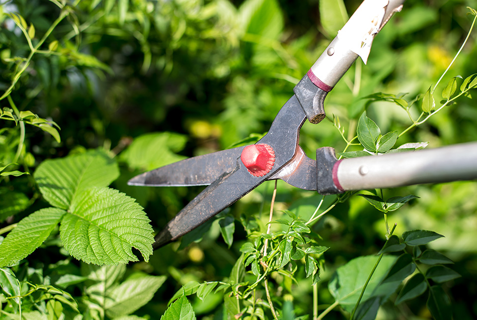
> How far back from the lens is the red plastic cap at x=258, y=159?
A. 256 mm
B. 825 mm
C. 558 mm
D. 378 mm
D
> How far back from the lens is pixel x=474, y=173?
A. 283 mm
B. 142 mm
A
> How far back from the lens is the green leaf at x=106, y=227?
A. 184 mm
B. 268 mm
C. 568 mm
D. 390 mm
D
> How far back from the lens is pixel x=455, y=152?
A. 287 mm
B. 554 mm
A
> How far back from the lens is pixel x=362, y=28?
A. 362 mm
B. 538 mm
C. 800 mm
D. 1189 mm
A
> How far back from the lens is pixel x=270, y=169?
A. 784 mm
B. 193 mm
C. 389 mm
C
